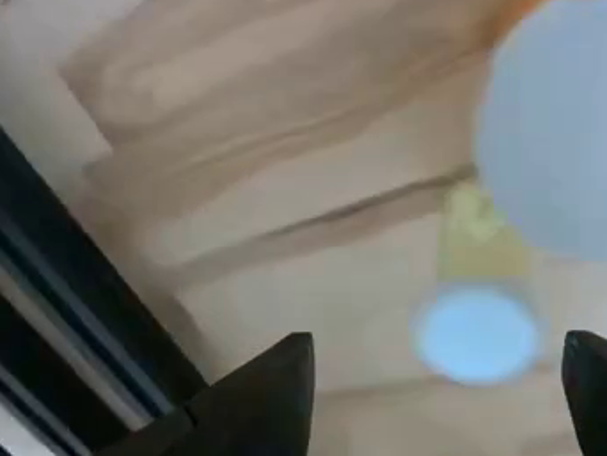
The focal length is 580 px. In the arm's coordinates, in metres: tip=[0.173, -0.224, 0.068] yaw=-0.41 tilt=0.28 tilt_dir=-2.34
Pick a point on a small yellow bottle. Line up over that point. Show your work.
Small yellow bottle: pixel (478, 329)
Where the gripper would land: (441, 308)
Gap right in the picture: about 0.008 m
Gap up in the picture: about -0.003 m
Picture right, in the arm's axes = (cos(yaw), sin(yaw)) = (cos(-0.41), sin(-0.41)) = (0.917, -0.399)
Picture up, in the arm's axes = (-sin(yaw), cos(yaw)) = (0.399, 0.917)
Move = gap right * picture right + gap up * picture up = 0.008 * (0.917, -0.399) + (-0.003) * (0.399, 0.917) = (0.006, -0.006) m
Goal = tip + move = (0.173, -0.224) + (0.006, -0.006) = (0.179, -0.230) m
Distance to move = sqrt(0.006^2 + (-0.006)^2) = 0.008 m
Already lined up (within 0.02 m)? 0.008 < 0.02, so yes
